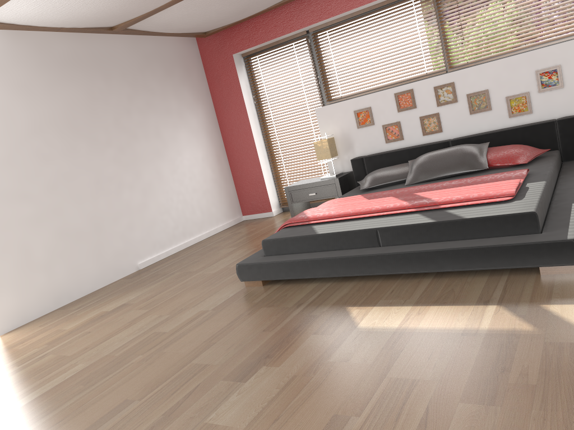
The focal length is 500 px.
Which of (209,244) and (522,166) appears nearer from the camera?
(522,166)

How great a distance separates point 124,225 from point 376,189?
2596mm

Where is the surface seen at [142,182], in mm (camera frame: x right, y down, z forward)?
(-1573, -356, 5397)

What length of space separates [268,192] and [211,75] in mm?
1684

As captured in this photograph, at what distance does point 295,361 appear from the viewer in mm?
2315

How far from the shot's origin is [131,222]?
17.1 feet

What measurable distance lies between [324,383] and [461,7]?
13.9 ft

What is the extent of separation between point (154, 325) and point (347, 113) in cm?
327

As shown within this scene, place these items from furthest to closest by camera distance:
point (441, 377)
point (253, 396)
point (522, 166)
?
point (522, 166)
point (253, 396)
point (441, 377)

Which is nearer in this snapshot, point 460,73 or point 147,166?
point 460,73

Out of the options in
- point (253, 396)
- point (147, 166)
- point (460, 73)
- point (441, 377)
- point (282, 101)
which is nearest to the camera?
point (441, 377)

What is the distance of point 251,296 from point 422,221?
1255 millimetres

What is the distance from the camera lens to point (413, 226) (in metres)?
3.03

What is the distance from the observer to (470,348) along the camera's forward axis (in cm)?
205

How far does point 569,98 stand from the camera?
4.40 meters

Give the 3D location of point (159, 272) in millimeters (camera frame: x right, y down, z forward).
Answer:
(-1253, 565, 4884)

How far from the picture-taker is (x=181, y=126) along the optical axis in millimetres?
5993

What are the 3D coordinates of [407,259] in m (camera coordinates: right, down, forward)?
(0.71, 0.26, 2.93)

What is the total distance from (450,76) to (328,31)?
5.29ft

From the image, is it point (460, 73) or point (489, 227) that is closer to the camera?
point (489, 227)

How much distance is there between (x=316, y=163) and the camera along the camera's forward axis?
6175mm

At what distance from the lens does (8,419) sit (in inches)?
96.5

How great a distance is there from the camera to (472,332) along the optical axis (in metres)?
2.17
